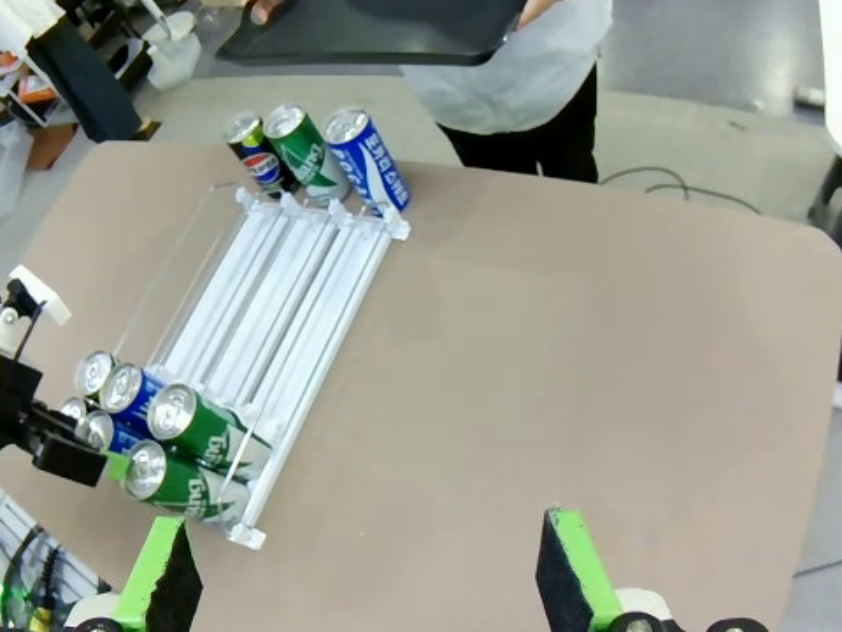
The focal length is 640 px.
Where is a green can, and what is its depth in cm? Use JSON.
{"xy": [188, 423], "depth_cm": 51.2}
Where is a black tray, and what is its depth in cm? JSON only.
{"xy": [418, 2], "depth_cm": 59.4}
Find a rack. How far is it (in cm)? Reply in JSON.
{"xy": [278, 274], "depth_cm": 73.6}
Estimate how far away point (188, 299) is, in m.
0.78
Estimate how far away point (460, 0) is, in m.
0.57
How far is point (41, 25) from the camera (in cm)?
184.0
